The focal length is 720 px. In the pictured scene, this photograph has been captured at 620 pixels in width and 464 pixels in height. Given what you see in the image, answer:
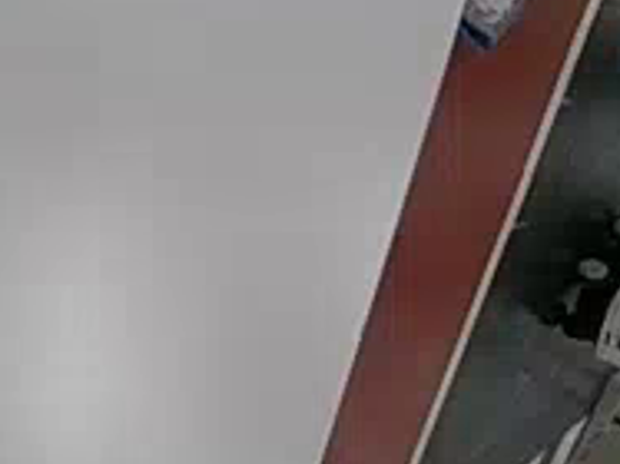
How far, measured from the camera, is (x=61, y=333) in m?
0.285

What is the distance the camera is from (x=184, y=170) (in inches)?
11.95

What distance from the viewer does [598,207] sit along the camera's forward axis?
3.882m

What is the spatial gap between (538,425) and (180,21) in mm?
5059

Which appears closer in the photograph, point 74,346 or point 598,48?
point 74,346

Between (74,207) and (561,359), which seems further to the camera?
(561,359)

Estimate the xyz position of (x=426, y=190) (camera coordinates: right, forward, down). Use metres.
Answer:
(0.353, 2.322, -0.128)

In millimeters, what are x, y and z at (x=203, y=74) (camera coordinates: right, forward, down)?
(-44, 290, -64)

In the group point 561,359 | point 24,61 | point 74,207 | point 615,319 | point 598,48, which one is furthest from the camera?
point 561,359

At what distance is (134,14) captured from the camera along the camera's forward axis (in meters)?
0.253

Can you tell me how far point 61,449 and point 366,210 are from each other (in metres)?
0.220

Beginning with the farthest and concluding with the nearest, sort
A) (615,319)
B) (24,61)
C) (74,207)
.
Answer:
1. (615,319)
2. (74,207)
3. (24,61)

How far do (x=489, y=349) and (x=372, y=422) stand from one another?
930mm

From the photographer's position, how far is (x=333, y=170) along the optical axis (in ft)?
1.276

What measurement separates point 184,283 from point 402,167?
171 millimetres

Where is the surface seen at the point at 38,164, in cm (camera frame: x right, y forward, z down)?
(-9.6, 24.5, -2.4)

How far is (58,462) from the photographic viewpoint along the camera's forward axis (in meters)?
0.315

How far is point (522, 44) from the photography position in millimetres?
2448

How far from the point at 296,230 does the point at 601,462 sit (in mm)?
7821

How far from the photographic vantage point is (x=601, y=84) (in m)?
3.198

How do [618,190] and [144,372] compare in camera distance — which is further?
[618,190]

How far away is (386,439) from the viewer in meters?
2.944

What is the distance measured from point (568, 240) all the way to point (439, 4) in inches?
138.66
